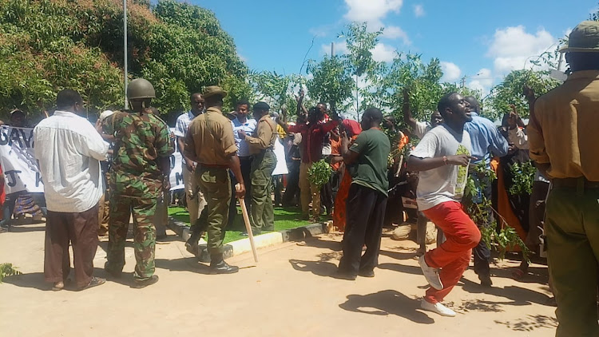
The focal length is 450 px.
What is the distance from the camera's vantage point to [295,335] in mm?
3627

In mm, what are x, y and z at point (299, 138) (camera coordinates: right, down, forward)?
(-9, -711, 10688)

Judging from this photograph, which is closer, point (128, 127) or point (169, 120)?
point (128, 127)

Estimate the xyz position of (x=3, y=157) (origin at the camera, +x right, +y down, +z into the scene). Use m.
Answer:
(-4.91, -0.18, 7.47)

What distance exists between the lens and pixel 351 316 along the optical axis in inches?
160

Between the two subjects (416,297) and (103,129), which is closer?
(416,297)

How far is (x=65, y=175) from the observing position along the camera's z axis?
4500mm

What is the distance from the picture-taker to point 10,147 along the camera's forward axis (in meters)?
7.58

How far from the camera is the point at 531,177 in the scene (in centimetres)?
554

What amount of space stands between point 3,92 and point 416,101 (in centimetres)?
834

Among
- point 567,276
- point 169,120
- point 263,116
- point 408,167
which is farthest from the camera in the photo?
point 169,120

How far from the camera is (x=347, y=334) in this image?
144 inches

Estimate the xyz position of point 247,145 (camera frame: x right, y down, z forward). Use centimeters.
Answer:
(-84, -37, 732)

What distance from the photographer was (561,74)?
3.79m

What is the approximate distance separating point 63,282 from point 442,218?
3.81 metres

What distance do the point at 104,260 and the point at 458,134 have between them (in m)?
4.49

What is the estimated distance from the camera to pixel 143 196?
4.80 meters

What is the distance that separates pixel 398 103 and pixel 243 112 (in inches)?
108

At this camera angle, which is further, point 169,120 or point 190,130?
point 169,120

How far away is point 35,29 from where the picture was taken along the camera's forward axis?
15633 mm

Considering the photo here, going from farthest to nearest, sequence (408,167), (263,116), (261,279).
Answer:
(263,116), (261,279), (408,167)

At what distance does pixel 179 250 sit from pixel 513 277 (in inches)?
173

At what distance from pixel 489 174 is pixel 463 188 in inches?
29.2
